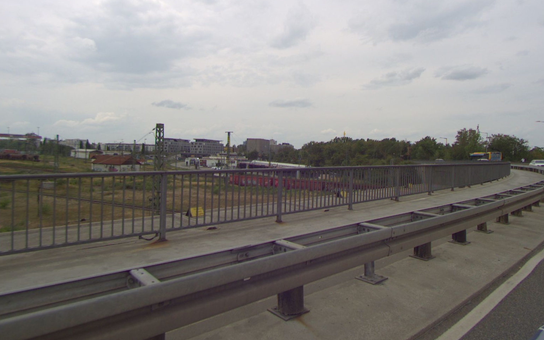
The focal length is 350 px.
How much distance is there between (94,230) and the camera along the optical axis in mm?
39658

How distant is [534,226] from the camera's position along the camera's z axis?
7.31m

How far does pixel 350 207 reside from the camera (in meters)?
8.42

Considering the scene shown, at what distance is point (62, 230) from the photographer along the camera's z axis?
3934cm

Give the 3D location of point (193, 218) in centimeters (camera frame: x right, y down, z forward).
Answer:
(-1070, 634, 4818)

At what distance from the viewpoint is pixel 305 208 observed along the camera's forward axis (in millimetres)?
7952

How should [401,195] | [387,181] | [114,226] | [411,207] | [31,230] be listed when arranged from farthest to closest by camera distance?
1. [114,226]
2. [31,230]
3. [401,195]
4. [387,181]
5. [411,207]

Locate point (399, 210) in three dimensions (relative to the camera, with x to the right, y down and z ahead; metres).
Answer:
(3.07, 0.92, 8.51)

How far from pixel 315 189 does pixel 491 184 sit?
12832 millimetres

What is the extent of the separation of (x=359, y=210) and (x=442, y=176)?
5.66 metres

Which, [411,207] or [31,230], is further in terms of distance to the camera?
[31,230]

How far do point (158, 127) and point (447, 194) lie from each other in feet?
59.2

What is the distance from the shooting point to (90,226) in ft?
135

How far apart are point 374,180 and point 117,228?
127 ft

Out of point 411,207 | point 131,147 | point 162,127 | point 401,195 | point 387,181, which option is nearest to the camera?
point 411,207

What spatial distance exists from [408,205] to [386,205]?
63 cm

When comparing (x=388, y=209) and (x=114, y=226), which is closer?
(x=388, y=209)

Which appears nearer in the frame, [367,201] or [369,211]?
[369,211]

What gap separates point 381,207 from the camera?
8621mm

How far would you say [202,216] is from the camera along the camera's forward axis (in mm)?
51846

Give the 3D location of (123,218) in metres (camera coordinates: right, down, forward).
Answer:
(-19.90, 6.16, 46.96)

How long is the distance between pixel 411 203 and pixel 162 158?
18.1 metres

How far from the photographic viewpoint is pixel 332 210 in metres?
8.02
